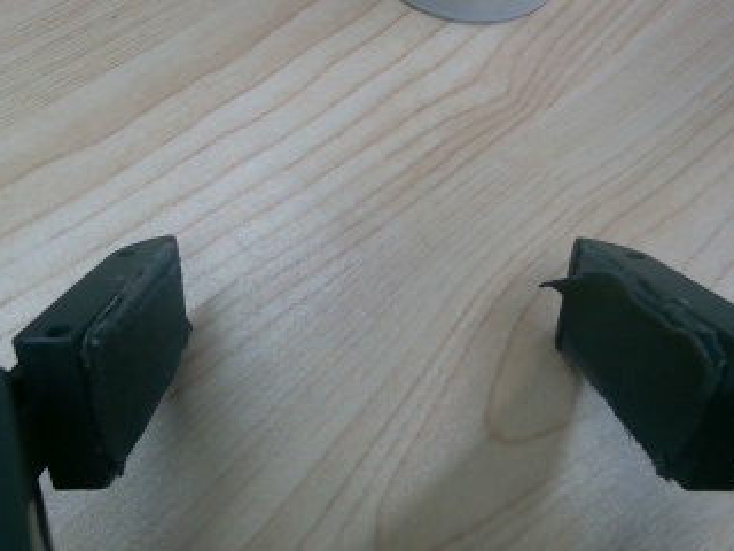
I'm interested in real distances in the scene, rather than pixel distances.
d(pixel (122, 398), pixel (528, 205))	9.4 centimeters
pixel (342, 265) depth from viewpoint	10.9 centimeters
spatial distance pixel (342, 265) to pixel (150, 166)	5.4 centimeters
